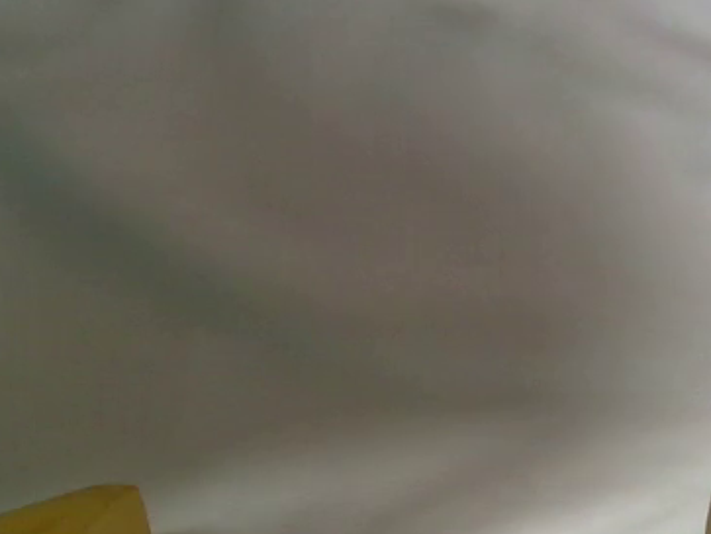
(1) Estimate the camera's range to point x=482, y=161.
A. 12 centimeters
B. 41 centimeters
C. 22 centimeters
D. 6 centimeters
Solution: A.
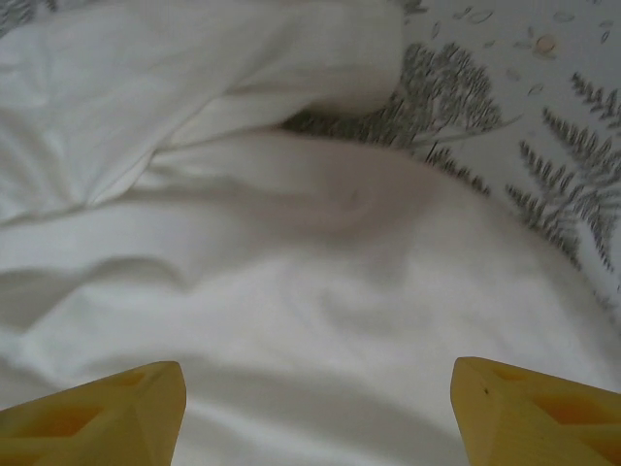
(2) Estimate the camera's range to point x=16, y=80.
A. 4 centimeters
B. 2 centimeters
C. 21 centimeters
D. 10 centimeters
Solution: C.
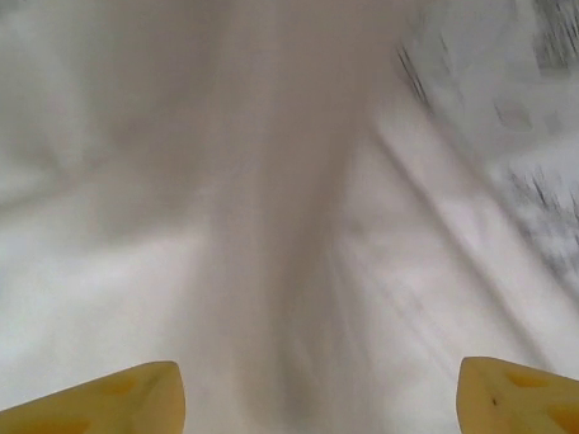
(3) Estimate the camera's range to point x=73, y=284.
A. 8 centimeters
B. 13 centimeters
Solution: B.
